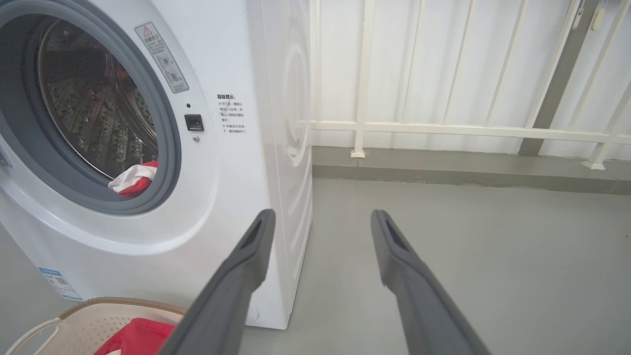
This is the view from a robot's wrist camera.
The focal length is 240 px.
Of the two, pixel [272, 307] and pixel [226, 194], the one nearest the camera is pixel [226, 194].
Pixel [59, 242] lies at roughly 445 mm from the camera.
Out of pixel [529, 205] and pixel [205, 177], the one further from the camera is pixel [529, 205].
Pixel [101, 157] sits 580 mm from the camera.
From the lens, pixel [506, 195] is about 1011 mm away.
